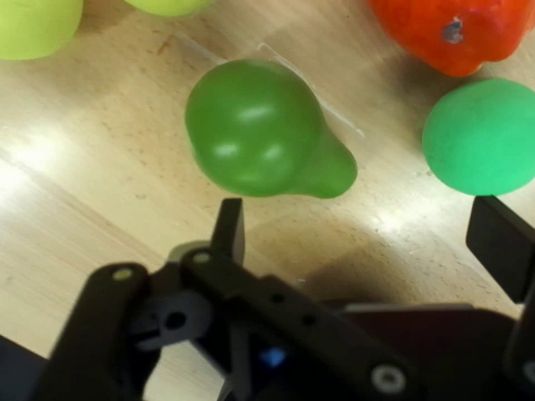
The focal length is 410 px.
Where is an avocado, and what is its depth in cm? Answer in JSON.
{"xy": [260, 127], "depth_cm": 18.1}
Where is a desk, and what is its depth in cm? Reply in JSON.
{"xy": [103, 192], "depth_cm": 24.6}
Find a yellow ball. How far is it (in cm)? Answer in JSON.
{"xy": [9, 25], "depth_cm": 16.9}
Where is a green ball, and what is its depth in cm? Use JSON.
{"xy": [488, 136], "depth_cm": 18.8}
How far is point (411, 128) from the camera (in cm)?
23.5
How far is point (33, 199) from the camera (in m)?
0.247
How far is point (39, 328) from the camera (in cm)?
28.1
